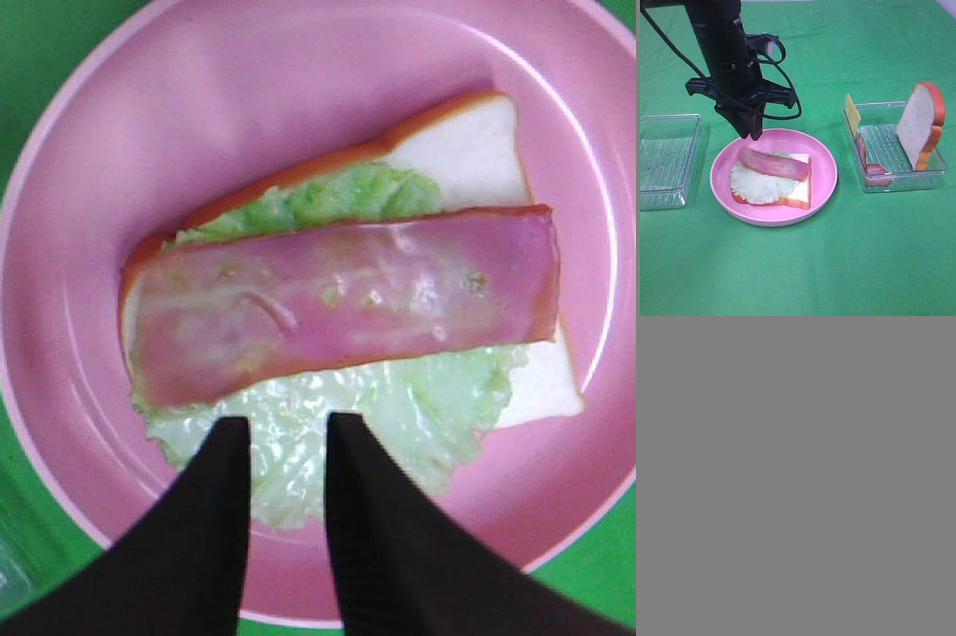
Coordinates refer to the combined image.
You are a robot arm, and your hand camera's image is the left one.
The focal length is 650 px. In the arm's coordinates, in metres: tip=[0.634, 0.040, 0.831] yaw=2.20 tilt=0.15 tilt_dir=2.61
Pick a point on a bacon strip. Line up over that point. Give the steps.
Bacon strip: pixel (347, 305)
Where the gripper would land: (249, 332)
Gap right in the picture ≈ 0.028 m
Gap up in the picture ≈ 0.008 m
Picture right, in the arm's axes = (cos(yaw), sin(yaw)) = (cos(2.20), sin(2.20)) = (-0.589, 0.808)
Picture up, in the arm's axes = (-sin(yaw), cos(yaw)) = (-0.808, -0.589)
Move = gap right × picture right + gap up × picture up = 0.028 × (-0.589, 0.808) + 0.008 × (-0.808, -0.589) = (-0.023, 0.018) m
Goal = tip + move = (0.634, 0.040) + (-0.023, 0.018) = (0.611, 0.058) m
Distance to move = √((-0.023)² + 0.018²) = 0.029 m
Lined up already (within 0.02 m)? 0.029 ≥ 0.02, so no
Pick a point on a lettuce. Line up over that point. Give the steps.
Lettuce: pixel (394, 405)
Where the gripper would land: (249, 332)
Gap right in the picture ≈ 0.045 m
Gap up in the picture ≈ -0.025 m
Picture right, in the arm's axes = (cos(yaw), sin(yaw)) = (cos(2.20), sin(2.20)) = (-0.589, 0.808)
Picture up, in the arm's axes = (-sin(yaw), cos(yaw)) = (-0.808, -0.589)
Move = gap right × picture right + gap up × picture up = 0.045 × (-0.589, 0.808) + (-0.025) × (-0.808, -0.589) = (-0.006, 0.051) m
Goal = tip + move = (0.634, 0.040) + (-0.006, 0.051) = (0.628, 0.091) m
Distance to move = √((-0.006)² + 0.051²) = 0.051 m
Lined up already (within 0.02 m)? 0.051 ≥ 0.02, so no
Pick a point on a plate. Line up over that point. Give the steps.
Plate: pixel (263, 93)
Where the gripper would land: (249, 332)
Gap right in the picture ≈ 0.006 m
Gap up in the picture ≈ 0.064 m
Picture right, in the arm's axes = (cos(yaw), sin(yaw)) = (cos(2.20), sin(2.20)) = (-0.589, 0.808)
Picture up, in the arm's axes = (-sin(yaw), cos(yaw)) = (-0.808, -0.589)
Move = gap right × picture right + gap up × picture up = 0.006 × (-0.589, 0.808) + 0.064 × (-0.808, -0.589) = (-0.055, -0.033) m
Goal = tip + move = (0.634, 0.040) + (-0.055, -0.033) = (0.579, 0.007) m
Distance to move = √((-0.055)² + (-0.033)²) = 0.064 m
Lined up already (within 0.02 m)? 0.064 ≥ 0.02, so no
